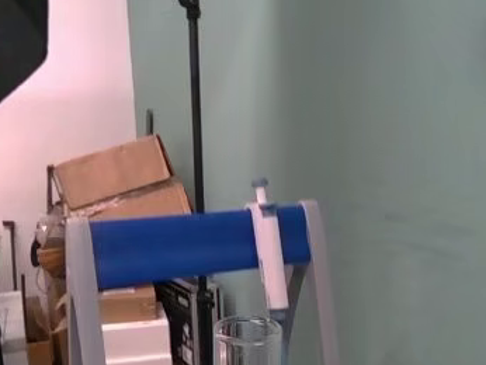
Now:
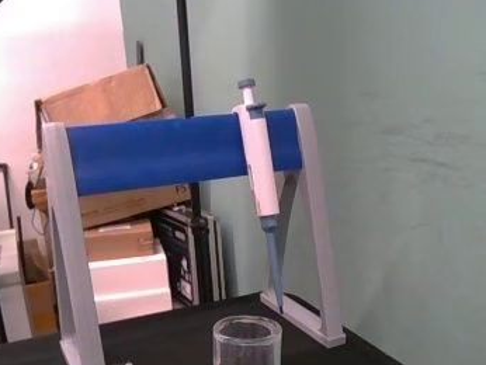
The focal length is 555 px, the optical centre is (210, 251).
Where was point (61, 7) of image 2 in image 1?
[75, 75]
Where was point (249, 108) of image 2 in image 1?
[262, 207]
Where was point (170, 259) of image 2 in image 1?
[172, 323]
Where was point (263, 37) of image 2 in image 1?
[270, 118]
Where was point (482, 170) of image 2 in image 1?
[481, 262]
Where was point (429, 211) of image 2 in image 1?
[430, 296]
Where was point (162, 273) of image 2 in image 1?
[164, 338]
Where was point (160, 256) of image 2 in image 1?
[163, 321]
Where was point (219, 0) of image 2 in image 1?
[229, 80]
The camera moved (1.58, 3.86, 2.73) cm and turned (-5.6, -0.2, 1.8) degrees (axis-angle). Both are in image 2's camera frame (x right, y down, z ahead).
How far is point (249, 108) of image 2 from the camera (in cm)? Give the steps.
In image 1: (262, 207)
Lens distortion: small
Without the rotation = (262, 207) rotated by (5.6, 0.2, -1.8) degrees = (262, 150)
Parallax in y = 150 - 108 = 42 px
Pixels from centre = 150 - 251 = -101 px
Depth = (focal length · move down - pixels from centre · move ahead) / parallax = (555 · 3.86 - (-101) · 2.73) / 42 = (2142.3 - (-275.73)) / 42 = 2418.03 / 42 = 57.6 cm
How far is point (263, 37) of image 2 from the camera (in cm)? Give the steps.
In image 1: (270, 118)
Lens distortion: small
Without the rotation = (270, 118) rotated by (5.6, 0.2, -1.8) degrees = (269, 57)
Parallax in y = 57 - 37 = 20 px
Pixels from centre = 57 - 251 = -194 px
Depth = (focal length · move down - pixels from centre · move ahead) / parallax = (555 · 3.86 - (-194) · 2.73) / 20 = (2142.3 - (-529.62)) / 20 = 2671.92 / 20 = 133.6 cm
